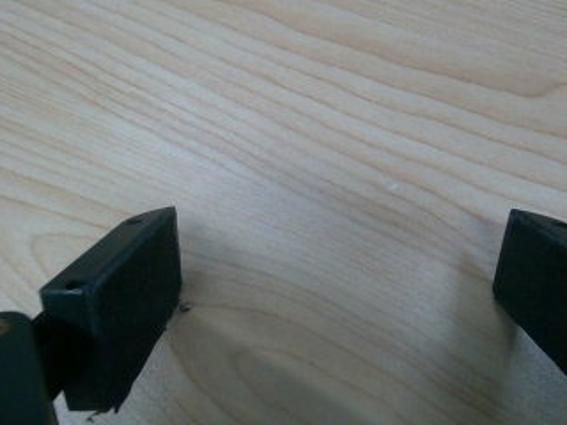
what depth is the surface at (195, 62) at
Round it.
14 cm
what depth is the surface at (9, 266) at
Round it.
11 cm
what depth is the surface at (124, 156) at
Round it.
12 cm
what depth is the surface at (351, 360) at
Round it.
9 cm
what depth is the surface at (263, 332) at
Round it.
10 cm
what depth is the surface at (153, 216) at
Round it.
8 cm
